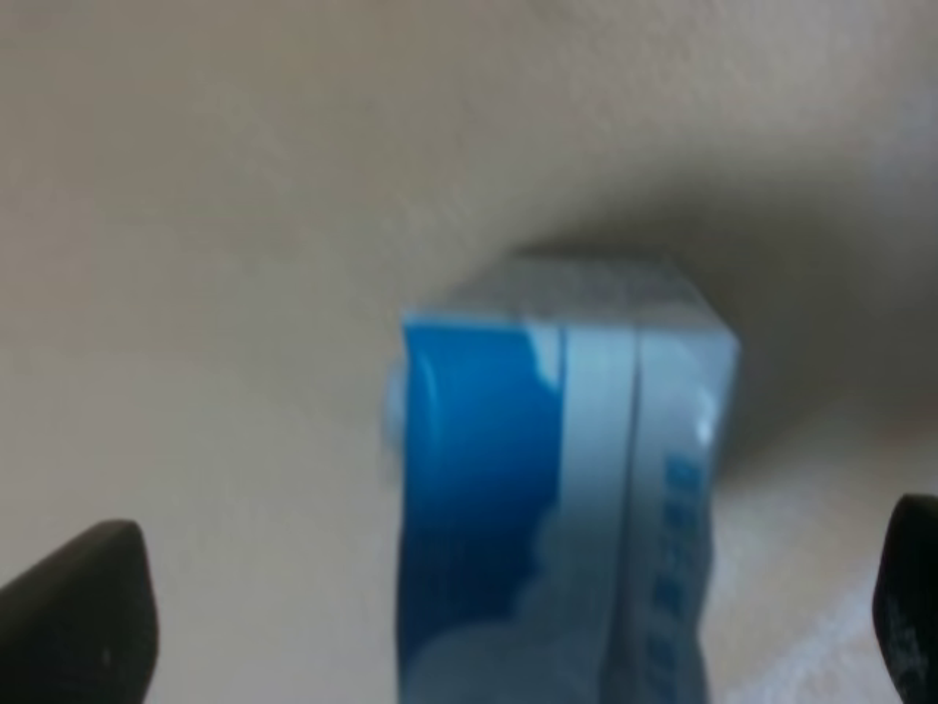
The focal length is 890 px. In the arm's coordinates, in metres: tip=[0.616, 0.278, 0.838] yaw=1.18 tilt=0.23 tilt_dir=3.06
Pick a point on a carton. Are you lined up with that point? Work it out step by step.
Carton: at (557, 499)
Spot straight below the gripper: (501, 574)
Error right in the image ≈ 0.008 m
Error up in the image ≈ 0.015 m
Image right, in the arm's axes = (cos(yaw), sin(yaw)) = (cos(1.18), sin(1.18)) = (0.381, 0.925)
Image up, in the arm's axes = (-sin(yaw), cos(yaw)) = (-0.925, 0.381)
Move = error right · image right + error up · image up = 0.008 · (0.381, 0.925) + 0.015 · (-0.925, 0.381) = (-0.011, 0.013) m
Target = tip + move = (0.616, 0.278) + (-0.011, 0.013) = (0.605, 0.291) m
Distance to move = √((-0.011)² + 0.013²) = 0.017 m
Lined up (within 0.02 m)? 0.017 < 0.02, so yes
